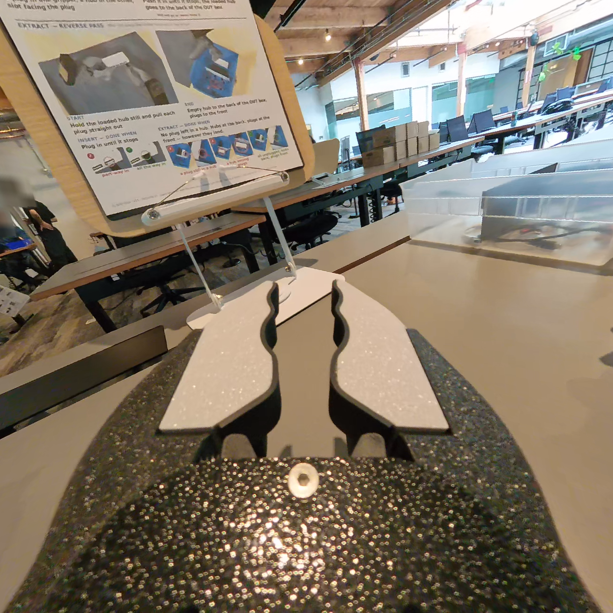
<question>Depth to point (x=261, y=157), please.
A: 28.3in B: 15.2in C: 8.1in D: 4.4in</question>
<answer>B: 15.2in</answer>
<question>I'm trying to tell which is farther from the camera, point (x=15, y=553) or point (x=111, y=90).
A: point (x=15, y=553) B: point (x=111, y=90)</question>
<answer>B: point (x=111, y=90)</answer>
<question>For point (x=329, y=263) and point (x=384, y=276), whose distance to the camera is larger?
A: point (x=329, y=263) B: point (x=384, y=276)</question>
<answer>A: point (x=329, y=263)</answer>
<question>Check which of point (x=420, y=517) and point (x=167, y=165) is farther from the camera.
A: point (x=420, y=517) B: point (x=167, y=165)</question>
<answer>B: point (x=167, y=165)</answer>
